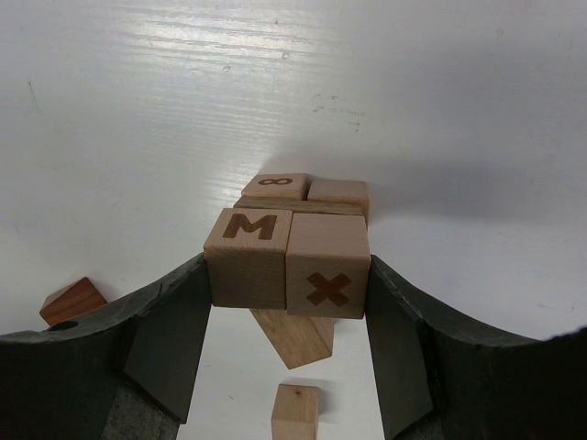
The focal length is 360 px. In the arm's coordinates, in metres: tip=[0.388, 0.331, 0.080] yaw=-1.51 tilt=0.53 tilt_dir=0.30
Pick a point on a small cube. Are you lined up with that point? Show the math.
Small cube: at (296, 408)
Where the gripper would land: (288, 263)
Offset right in the picture ≈ -0.005 m (as if seen from straight overhead; perspective puts the point's pixel right of the landing spot)
Offset up in the picture ≈ -0.135 m
Picture right, in the arm's axes = (cos(yaw), sin(yaw)) = (cos(-1.51), sin(-1.51)) = (0.061, -0.998)
Picture up, in the arm's axes = (-sin(yaw), cos(yaw)) = (0.998, 0.061)
Move = offset right × picture right + offset up × picture up = -0.005 × (0.061, -0.998) + (-0.135) × (0.998, 0.061) = (-0.135, -0.003) m
New position = tip + move = (0.388, 0.331) + (-0.135, -0.003) = (0.253, 0.328) m
Length of the move = √((-0.135)² + (-0.003)²) = 0.135 m
Lined up (within 0.02 m)? 0.135 ≥ 0.02, so no
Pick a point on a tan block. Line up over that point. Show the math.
Tan block: at (245, 247)
Where the gripper would land: (288, 263)
Offset right in the picture ≈ -0.012 m
Offset up in the picture ≈ 0.015 m
Picture right, in the arm's axes = (cos(yaw), sin(yaw)) = (cos(-1.51), sin(-1.51)) = (0.061, -0.998)
Picture up, in the arm's axes = (-sin(yaw), cos(yaw)) = (0.998, 0.061)
Move = offset right × picture right + offset up × picture up = -0.012 × (0.061, -0.998) + 0.015 × (0.998, 0.061) = (0.014, 0.013) m
New position = tip + move = (0.388, 0.331) + (0.014, 0.013) = (0.402, 0.344) m
Length of the move = √(0.014² + 0.013²) = 0.019 m
Lined up before the move (within 0.02 m)? 0.019 < 0.02, so yes
